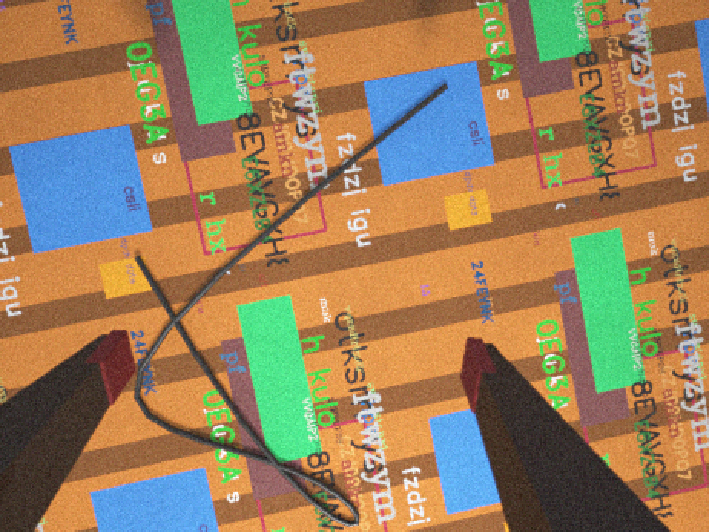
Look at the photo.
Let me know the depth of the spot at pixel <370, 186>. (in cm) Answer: 25.9 cm
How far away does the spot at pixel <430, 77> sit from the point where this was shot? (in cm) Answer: 25.8 cm
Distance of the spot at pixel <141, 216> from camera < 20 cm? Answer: no
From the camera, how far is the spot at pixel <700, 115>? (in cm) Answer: 27.0 cm
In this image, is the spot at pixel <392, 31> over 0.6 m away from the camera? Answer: no
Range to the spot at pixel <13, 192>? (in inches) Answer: 9.7 in
